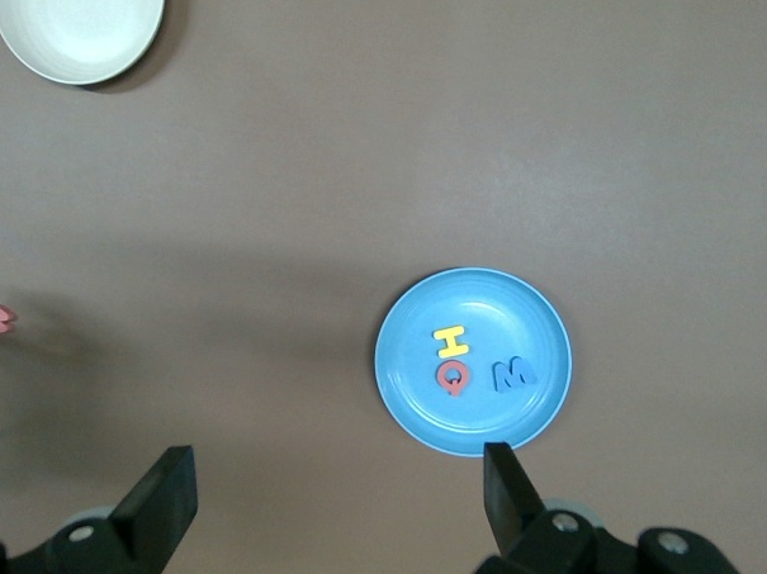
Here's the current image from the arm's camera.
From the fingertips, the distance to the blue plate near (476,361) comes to 0.374 metres.
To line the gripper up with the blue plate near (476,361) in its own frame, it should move 0.123 metres to the right and 0.076 metres down.
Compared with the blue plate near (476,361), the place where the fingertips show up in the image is lower.
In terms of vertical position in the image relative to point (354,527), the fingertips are further up.
